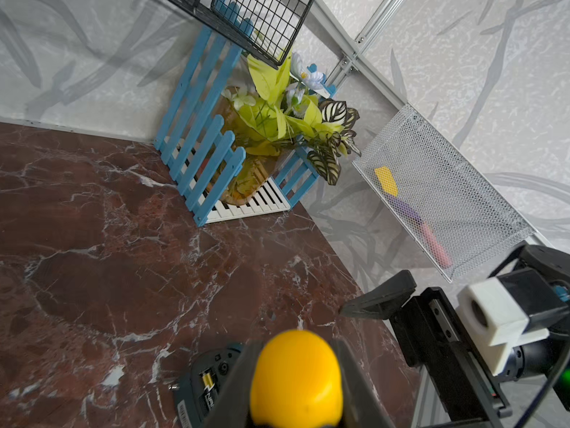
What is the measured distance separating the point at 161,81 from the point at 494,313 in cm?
58.2

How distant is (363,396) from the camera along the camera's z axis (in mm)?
64

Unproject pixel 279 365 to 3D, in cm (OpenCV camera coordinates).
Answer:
(-0.1, 3.9, 6.7)

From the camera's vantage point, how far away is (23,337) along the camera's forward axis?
0.809 feet

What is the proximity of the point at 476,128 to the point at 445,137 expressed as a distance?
0.062m

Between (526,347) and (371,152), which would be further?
(371,152)

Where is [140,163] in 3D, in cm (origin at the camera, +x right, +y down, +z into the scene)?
(-26.9, -8.8, 47.2)

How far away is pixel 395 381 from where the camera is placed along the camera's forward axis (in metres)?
0.526

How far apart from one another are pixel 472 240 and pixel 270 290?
0.479m

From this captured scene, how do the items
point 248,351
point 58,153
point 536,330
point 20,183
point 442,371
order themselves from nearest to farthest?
1. point 248,351
2. point 536,330
3. point 442,371
4. point 20,183
5. point 58,153

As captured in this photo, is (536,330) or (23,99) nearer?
(536,330)

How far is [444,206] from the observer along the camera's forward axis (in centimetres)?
59.0

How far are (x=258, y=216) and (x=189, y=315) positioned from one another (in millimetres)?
284

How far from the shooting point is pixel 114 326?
0.293 meters

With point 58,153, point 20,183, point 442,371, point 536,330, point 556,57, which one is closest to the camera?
point 536,330

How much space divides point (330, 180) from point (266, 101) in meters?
0.163

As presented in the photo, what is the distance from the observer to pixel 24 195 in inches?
12.72

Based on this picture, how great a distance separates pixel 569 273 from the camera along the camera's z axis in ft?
0.617

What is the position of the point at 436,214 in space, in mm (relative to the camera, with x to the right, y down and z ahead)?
(382, 2, 603)

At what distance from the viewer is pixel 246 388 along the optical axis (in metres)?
0.072

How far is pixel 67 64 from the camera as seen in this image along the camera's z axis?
388mm

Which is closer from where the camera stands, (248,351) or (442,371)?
(248,351)

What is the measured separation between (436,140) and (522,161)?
0.581 ft
